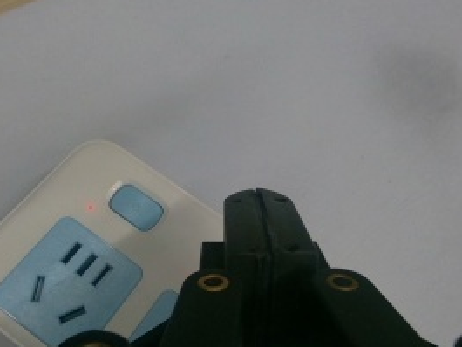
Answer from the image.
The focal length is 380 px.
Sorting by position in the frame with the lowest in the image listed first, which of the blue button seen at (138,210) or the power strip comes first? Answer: The power strip
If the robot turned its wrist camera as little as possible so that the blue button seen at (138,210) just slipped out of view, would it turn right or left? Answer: Right
